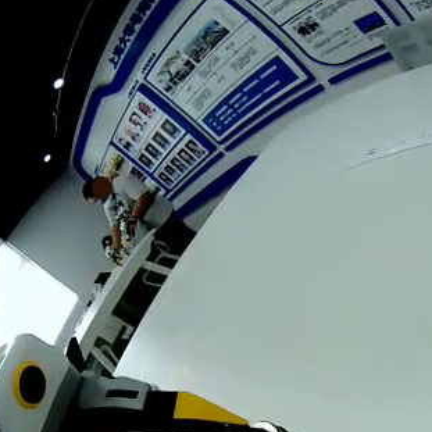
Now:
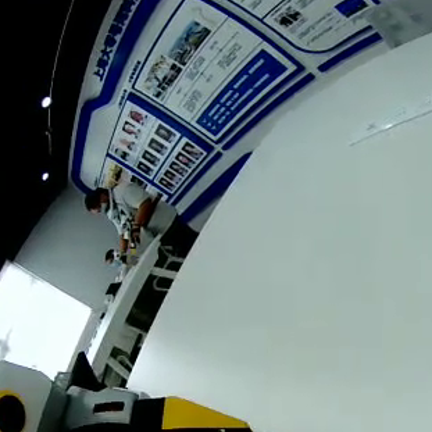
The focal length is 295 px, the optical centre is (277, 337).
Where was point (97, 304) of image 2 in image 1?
[84, 292]
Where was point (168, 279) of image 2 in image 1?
[159, 275]
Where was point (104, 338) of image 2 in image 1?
[90, 326]
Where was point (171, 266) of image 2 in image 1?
[163, 261]
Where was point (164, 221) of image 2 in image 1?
[160, 216]
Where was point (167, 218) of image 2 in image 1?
[163, 213]
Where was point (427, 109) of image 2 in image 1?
[425, 140]
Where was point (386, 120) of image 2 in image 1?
[385, 147]
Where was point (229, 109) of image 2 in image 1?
[237, 111]
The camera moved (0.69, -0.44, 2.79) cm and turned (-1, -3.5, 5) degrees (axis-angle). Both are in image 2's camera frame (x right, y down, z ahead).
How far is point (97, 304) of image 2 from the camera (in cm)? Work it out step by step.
Same point in image 1: (84, 292)
Lens distortion: too large to triangulate
Depth by eye ≈ 347.5 cm
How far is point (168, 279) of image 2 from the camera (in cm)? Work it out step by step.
Same point in image 1: (159, 275)
Lens distortion: too large to triangulate
Depth by eye ≈ 197.2 cm
